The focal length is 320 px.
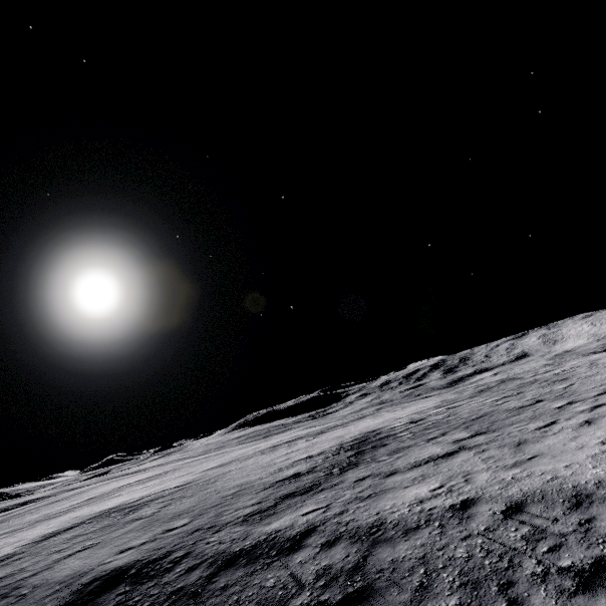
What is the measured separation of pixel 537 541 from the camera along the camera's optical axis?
5594 mm

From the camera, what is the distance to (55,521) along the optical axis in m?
24.3

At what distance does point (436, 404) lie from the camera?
2627 cm

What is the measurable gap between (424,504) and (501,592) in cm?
308

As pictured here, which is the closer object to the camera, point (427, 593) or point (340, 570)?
point (427, 593)

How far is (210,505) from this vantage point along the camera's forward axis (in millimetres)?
14583

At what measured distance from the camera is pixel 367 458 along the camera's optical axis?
14289mm

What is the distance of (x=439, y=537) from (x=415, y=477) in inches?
141

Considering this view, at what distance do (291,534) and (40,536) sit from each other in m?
21.5

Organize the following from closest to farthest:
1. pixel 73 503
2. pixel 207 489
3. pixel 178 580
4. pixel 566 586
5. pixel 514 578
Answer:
pixel 566 586
pixel 514 578
pixel 178 580
pixel 207 489
pixel 73 503

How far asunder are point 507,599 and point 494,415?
11.5 meters

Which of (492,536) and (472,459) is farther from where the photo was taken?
(472,459)

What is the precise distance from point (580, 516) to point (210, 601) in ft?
25.4

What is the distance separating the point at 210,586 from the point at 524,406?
46.9 ft

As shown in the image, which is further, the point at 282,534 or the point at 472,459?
the point at 472,459

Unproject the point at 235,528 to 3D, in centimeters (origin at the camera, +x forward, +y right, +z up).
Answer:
(1055, -227, -757)

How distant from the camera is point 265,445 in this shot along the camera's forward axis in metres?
36.9

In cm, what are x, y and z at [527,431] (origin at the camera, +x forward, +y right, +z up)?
(1087, 751, -440)

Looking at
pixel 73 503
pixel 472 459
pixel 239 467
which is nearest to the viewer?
pixel 472 459

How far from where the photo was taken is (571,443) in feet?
28.5

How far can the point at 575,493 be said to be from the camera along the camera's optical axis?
21.0 ft

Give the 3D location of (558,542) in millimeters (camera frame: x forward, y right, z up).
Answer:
(5416, 4274, -4050)

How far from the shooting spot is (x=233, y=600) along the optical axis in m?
6.89
